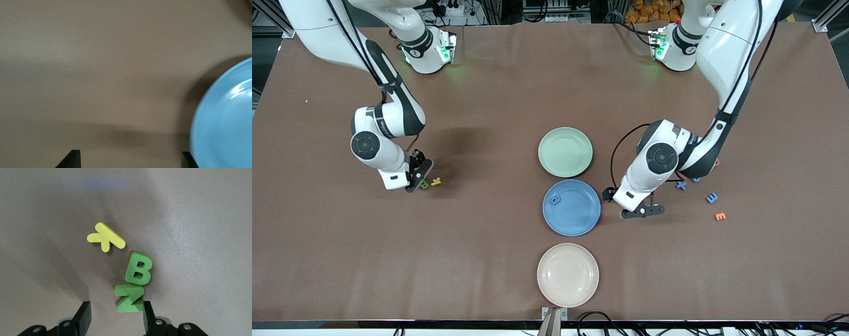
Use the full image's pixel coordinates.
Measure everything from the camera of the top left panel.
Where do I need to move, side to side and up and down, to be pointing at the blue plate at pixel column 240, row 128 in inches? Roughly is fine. right: 6in, then up: 0in
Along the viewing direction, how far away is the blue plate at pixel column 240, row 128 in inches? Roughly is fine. 9in
